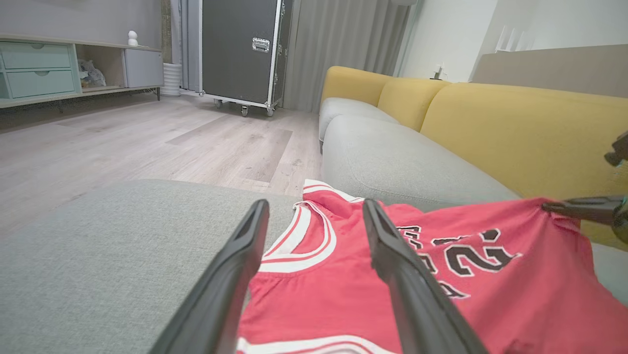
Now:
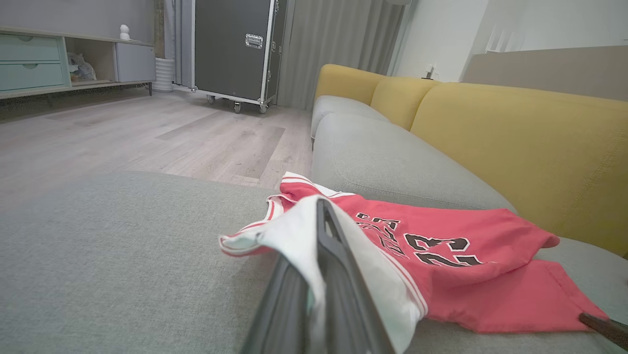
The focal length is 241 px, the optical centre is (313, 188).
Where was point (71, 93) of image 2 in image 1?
[82, 99]
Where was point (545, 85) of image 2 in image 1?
[559, 85]
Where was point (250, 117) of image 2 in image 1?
[258, 120]
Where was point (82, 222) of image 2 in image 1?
[110, 235]
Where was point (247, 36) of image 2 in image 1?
[254, 40]
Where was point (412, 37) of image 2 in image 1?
[418, 37]
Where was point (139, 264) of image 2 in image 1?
[174, 280]
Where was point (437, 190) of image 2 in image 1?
[456, 193]
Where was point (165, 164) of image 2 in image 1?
[176, 169]
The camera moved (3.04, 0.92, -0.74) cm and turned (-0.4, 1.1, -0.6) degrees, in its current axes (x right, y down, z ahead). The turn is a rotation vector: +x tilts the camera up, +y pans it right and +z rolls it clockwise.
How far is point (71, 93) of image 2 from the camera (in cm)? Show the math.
In image 1: (82, 99)
Lens distortion: too large to triangulate
Estimated depth ≈ 196.4 cm
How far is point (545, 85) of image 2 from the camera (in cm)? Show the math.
In image 1: (559, 85)
Lens distortion: too large to triangulate
Estimated depth ≈ 101.9 cm
